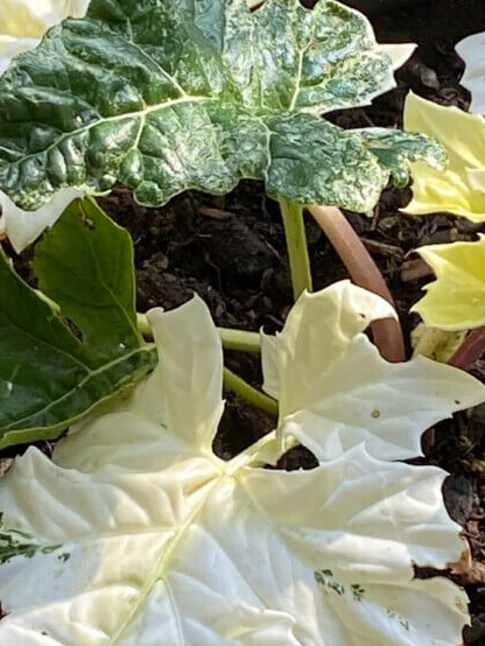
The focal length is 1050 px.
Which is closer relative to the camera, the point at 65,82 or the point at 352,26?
the point at 65,82

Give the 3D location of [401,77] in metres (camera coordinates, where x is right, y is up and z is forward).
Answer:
(0.15, 0.23, 0.97)

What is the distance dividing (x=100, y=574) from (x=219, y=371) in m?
0.13

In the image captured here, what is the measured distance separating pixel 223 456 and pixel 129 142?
11.5 inches

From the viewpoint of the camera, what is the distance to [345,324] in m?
0.59

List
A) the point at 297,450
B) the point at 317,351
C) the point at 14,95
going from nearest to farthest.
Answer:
the point at 14,95
the point at 317,351
the point at 297,450

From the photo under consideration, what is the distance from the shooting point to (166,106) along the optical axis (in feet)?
1.81

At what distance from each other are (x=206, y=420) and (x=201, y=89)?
0.61 feet

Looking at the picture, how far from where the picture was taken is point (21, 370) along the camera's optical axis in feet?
2.10

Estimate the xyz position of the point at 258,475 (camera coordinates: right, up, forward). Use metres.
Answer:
(0.01, -0.08, 0.58)

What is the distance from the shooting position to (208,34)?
1.97 feet

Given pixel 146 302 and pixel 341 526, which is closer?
pixel 341 526

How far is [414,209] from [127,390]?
0.67ft

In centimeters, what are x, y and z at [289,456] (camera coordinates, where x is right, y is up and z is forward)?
(3, -9, 74)

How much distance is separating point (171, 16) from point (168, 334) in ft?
0.58

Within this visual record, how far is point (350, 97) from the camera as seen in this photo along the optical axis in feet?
2.03

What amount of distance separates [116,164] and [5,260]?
0.51 ft

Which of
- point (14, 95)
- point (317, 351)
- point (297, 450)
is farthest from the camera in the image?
point (297, 450)

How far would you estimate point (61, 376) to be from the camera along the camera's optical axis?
65 centimetres

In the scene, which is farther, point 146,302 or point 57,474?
point 146,302

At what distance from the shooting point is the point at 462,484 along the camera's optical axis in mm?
739

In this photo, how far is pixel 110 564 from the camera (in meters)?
0.55

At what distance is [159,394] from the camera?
62 centimetres
